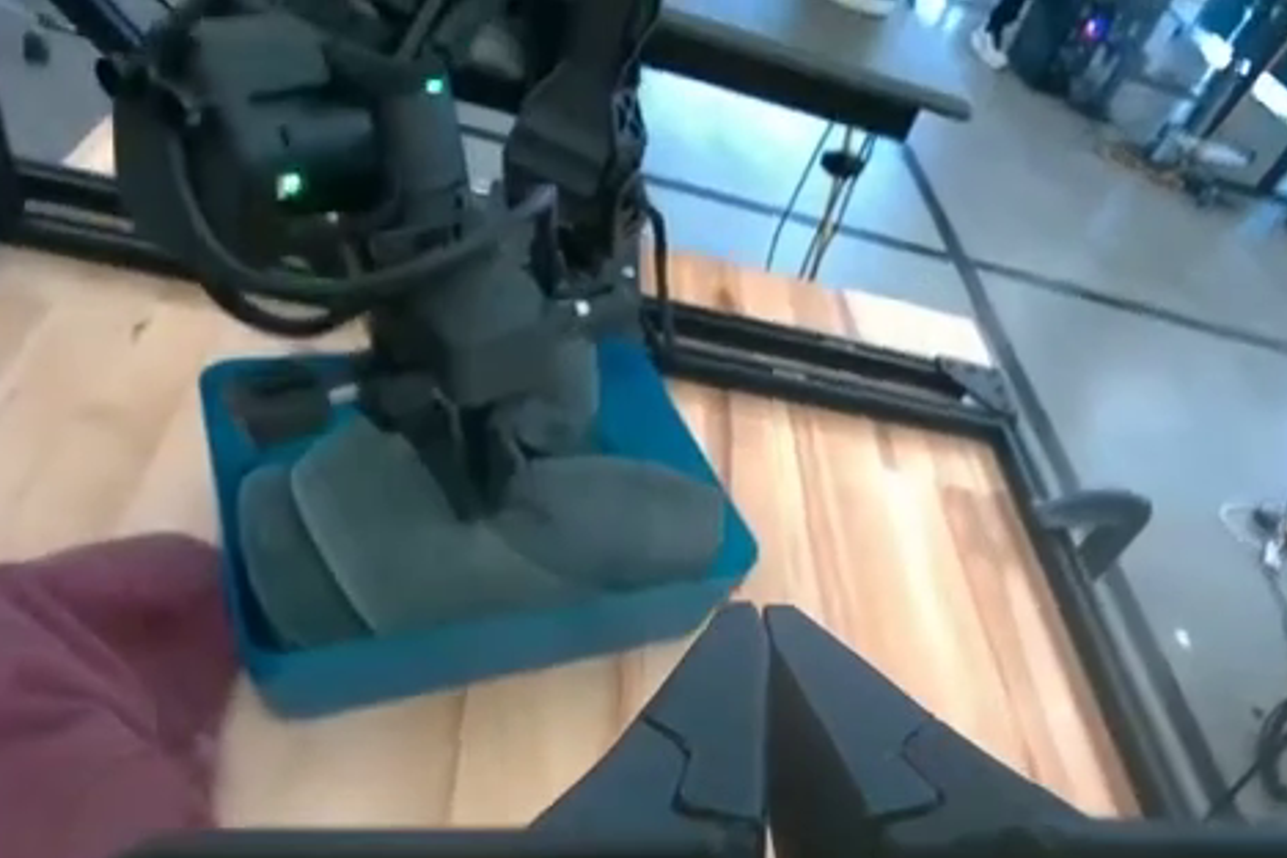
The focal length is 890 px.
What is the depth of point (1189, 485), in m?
2.429
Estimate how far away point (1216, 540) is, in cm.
227.6
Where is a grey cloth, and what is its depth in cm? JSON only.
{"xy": [303, 600], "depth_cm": 38.7}
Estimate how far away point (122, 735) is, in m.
0.324
